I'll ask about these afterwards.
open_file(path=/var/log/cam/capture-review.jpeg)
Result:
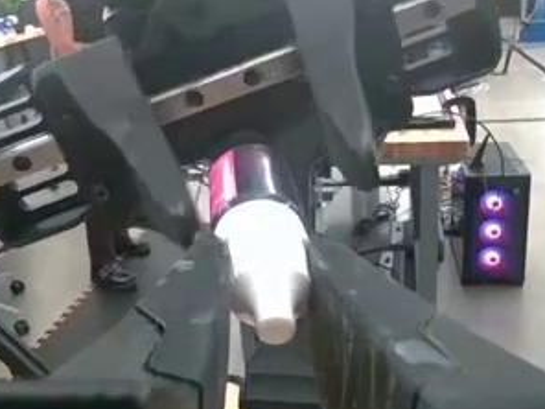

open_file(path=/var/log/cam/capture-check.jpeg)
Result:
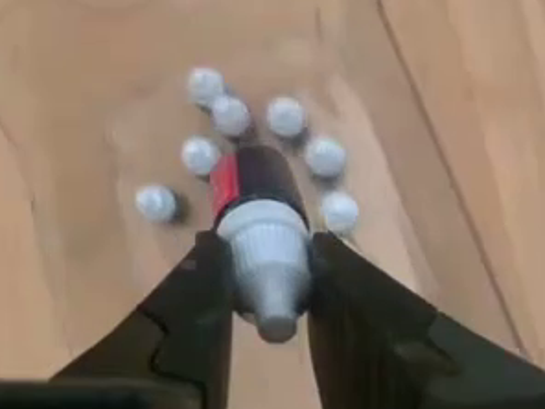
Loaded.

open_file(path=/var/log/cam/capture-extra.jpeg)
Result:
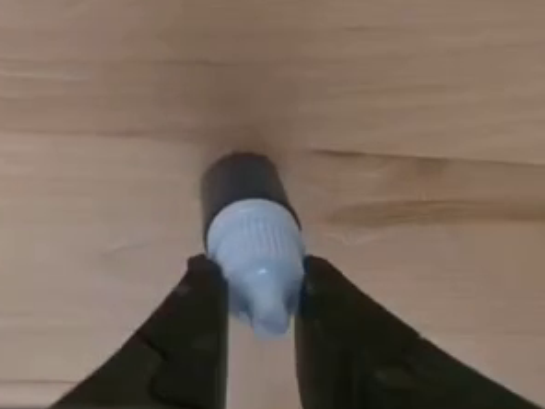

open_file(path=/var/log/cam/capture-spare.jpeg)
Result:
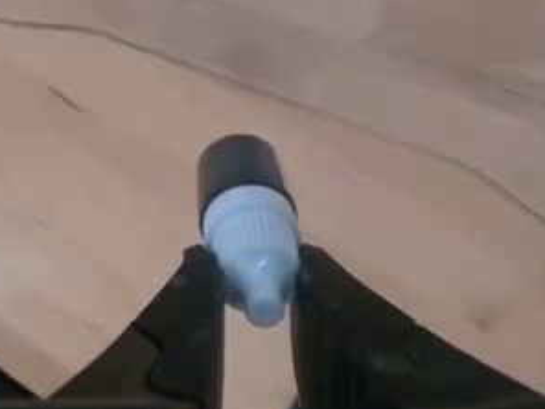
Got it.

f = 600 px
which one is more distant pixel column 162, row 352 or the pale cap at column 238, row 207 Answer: pale cap at column 238, row 207
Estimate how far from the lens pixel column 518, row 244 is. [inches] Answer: 11.0
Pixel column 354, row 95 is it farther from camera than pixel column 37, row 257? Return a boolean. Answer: False
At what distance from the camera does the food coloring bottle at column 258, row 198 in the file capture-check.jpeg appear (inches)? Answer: 4.5
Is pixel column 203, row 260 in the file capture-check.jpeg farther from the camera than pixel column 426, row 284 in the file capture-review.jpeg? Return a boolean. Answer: False
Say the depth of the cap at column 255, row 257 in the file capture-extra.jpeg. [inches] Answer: 4.1
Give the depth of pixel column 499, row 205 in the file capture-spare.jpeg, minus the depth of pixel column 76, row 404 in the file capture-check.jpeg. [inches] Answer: 9.5
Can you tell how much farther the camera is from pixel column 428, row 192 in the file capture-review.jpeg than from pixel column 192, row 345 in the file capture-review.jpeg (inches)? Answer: 75.9
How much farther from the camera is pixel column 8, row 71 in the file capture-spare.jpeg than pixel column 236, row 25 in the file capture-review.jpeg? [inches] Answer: 5.3
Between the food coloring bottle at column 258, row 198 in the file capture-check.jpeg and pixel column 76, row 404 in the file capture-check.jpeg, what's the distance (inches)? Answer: 3.3
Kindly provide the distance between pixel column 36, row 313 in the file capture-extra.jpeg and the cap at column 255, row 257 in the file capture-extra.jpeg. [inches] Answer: 2.7
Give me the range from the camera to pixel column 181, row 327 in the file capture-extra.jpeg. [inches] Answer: 2.8
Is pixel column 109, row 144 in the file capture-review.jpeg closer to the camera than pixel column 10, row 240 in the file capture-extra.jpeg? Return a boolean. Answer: False
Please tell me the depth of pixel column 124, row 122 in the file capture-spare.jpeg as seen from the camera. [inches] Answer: 12.7
